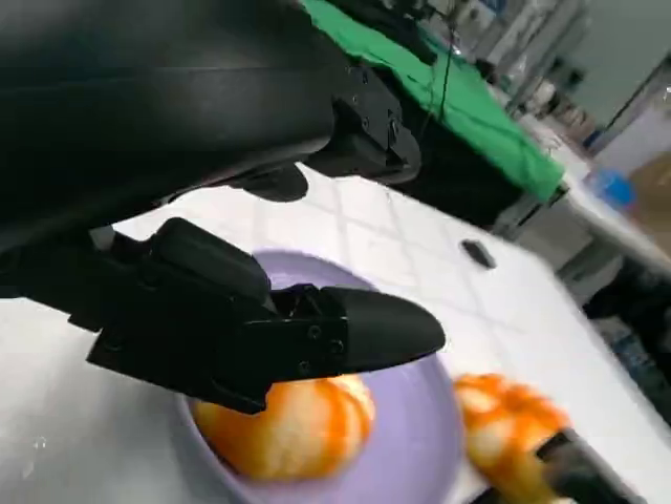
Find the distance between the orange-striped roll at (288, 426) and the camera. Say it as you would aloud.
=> Twenty centimetres
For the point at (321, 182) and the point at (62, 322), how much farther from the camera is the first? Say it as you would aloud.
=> Twenty-eight centimetres
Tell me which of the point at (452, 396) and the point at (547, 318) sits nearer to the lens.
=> The point at (452, 396)
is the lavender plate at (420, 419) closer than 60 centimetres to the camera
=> Yes
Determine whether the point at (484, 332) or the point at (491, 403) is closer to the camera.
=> The point at (491, 403)
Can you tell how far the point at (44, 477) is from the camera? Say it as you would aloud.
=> Seventeen centimetres
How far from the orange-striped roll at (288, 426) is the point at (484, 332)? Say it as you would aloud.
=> Thirty-one centimetres
